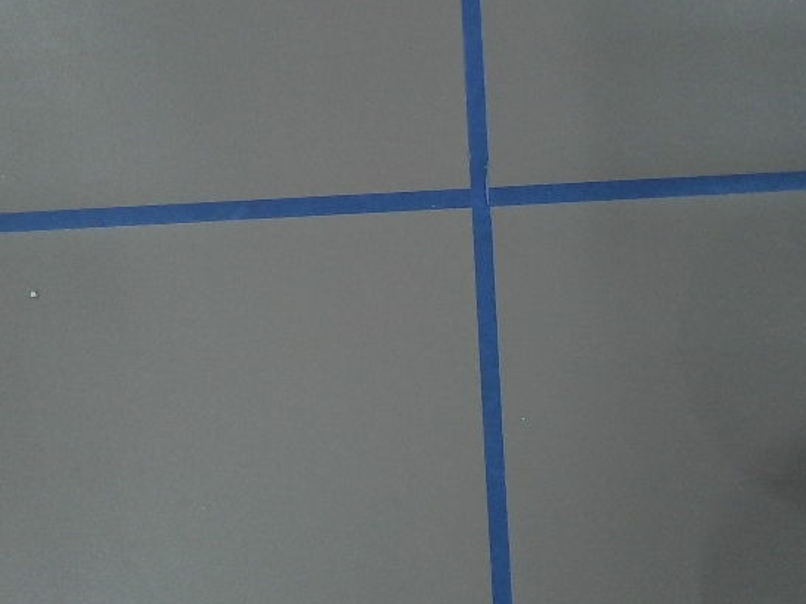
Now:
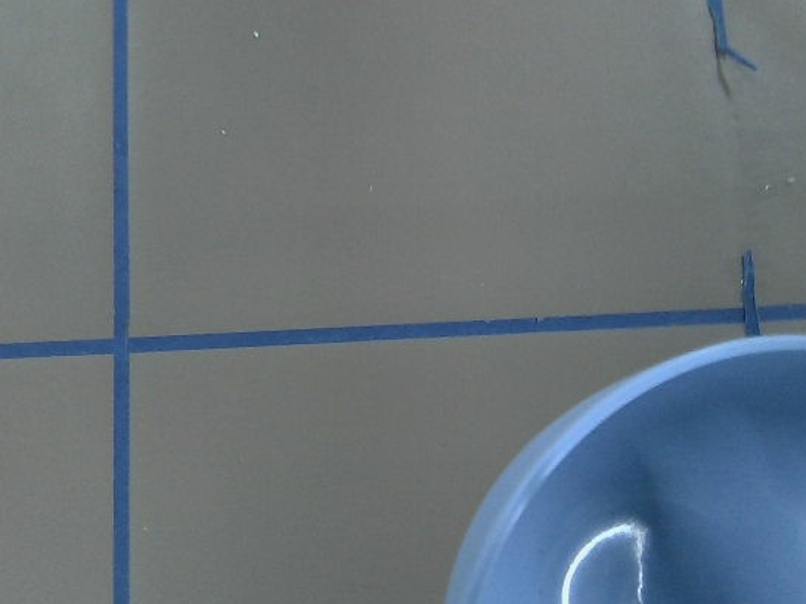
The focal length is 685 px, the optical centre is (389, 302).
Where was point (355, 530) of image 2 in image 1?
[771, 422]
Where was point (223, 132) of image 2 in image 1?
out of view
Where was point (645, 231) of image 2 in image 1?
out of view
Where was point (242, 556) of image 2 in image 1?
[635, 452]
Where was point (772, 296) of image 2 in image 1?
out of view
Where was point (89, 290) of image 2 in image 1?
[428, 129]
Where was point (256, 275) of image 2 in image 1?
[641, 109]
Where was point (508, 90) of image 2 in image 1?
out of view
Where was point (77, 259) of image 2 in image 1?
[411, 90]
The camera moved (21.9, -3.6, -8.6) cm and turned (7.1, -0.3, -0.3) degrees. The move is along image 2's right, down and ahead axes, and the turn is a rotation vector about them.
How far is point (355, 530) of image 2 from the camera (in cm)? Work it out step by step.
Match in image 1: (771, 422)
Lens distortion: small
With the camera's turn undone = (771, 422) rotated by (-7.1, 0.3, 0.3) degrees = (787, 515)
Parallax in x = 787 - 355 = 432 px
Pixels from centre = 787 - 389 = 398 px
Depth = (focal length × move right - pixels from centre × move ahead) / parallax = (685 × 21.9 - 398 × (-8.6)) / 432 = (15001.5 - (-3422.8)) / 432 = 18424.3 / 432 = 42.6 cm
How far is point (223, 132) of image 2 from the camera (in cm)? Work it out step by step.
Match in image 1: out of view, so can't triangulate
Estimated depth ≈ 45.9 cm
